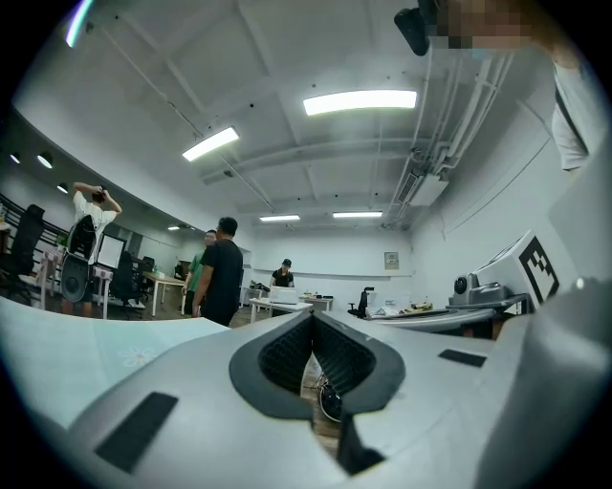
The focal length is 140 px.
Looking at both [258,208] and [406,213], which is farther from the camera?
[258,208]

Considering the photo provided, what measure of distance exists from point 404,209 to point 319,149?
262.3cm

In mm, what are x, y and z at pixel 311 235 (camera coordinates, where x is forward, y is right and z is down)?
(5016, 122, -250)

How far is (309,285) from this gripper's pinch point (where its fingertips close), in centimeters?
473.9

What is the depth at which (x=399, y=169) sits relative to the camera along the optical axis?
102.51 inches

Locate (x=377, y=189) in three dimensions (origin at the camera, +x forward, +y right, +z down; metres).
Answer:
(3.306, 1.743, -1.334)

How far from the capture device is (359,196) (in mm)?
3660

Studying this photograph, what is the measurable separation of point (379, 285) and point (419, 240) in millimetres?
1812

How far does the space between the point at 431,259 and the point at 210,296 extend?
429.4 centimetres

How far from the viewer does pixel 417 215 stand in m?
3.625

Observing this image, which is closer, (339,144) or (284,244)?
(339,144)

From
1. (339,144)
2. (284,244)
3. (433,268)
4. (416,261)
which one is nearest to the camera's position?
(339,144)

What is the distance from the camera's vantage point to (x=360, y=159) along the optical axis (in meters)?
2.617

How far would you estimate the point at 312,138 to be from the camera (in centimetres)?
232.2

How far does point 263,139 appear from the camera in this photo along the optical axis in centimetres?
239.9

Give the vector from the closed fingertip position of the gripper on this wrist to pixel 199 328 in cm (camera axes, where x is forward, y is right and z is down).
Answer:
(53.5, -63.2, 44.2)

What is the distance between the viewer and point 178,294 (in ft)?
12.457

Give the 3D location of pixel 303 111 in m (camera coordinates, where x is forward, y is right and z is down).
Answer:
(1.838, -0.066, -2.107)

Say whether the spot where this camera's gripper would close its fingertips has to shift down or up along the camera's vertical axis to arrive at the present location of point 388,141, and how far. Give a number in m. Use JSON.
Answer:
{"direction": "up", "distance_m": 1.838}

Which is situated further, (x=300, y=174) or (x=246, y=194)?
(x=246, y=194)

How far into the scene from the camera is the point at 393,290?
3983mm

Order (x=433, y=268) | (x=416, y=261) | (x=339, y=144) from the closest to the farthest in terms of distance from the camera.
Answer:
(x=339, y=144) → (x=433, y=268) → (x=416, y=261)

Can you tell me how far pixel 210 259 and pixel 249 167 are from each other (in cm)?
266.1

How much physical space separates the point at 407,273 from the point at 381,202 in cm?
240.5

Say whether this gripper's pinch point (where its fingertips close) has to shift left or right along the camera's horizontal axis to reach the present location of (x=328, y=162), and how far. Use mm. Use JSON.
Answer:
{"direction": "right", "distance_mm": 428}

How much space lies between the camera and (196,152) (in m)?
1.737

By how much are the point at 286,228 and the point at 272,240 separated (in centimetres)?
69.2
